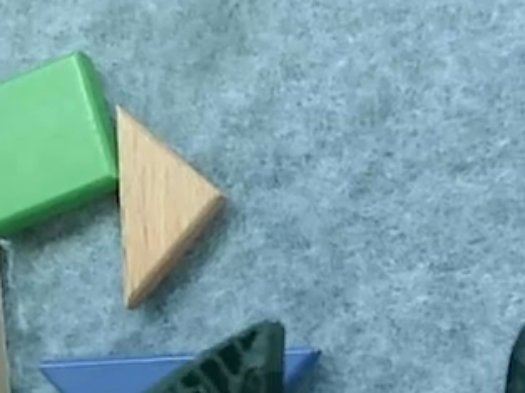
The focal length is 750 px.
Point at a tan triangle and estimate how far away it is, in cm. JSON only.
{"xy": [161, 203], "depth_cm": 17.6}
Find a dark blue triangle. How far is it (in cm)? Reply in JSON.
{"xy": [111, 383], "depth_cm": 17.2}
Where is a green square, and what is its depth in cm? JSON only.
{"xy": [35, 139], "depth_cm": 18.4}
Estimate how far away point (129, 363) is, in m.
0.17
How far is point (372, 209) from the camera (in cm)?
17.7
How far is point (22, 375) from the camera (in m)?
0.18
